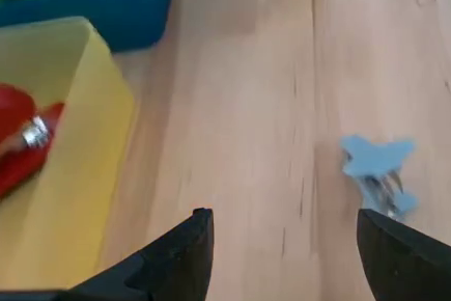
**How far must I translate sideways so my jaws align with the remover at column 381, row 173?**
48mm right or so.

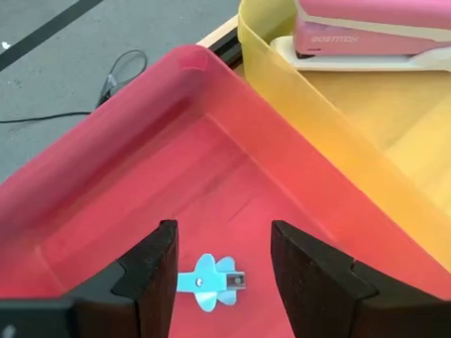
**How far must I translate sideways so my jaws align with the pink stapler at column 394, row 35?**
126mm right or so.

